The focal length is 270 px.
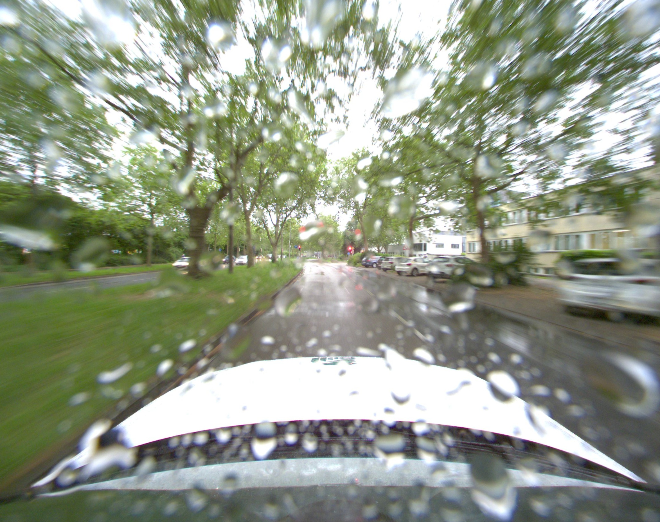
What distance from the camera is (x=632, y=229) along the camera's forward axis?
17.7 m

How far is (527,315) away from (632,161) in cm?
1107

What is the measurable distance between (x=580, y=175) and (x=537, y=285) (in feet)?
16.6

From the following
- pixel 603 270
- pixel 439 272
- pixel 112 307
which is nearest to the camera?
pixel 112 307

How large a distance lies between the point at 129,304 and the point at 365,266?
3218 centimetres

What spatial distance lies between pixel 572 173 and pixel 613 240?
801 centimetres

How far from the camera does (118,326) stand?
411 cm

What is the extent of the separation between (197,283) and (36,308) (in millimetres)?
4013

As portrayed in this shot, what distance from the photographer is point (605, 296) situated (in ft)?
20.2

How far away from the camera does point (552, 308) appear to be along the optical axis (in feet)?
24.7

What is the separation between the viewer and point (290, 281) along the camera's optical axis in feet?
48.9

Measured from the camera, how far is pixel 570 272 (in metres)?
6.87

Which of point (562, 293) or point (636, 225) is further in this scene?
point (636, 225)

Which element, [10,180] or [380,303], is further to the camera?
[10,180]

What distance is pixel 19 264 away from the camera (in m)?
23.1

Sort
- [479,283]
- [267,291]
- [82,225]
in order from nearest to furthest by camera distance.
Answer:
[267,291], [479,283], [82,225]

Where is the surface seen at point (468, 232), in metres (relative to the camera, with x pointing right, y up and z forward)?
(9.76, 1.98, 19.15)

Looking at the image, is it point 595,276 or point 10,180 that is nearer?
point 595,276

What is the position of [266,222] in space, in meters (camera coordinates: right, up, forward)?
(-9.97, 5.97, 42.59)

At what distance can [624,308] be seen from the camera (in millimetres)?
5948

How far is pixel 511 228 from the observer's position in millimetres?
27906

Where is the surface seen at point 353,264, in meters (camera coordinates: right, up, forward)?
(3.45, -0.43, 40.34)

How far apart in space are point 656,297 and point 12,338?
10896 mm
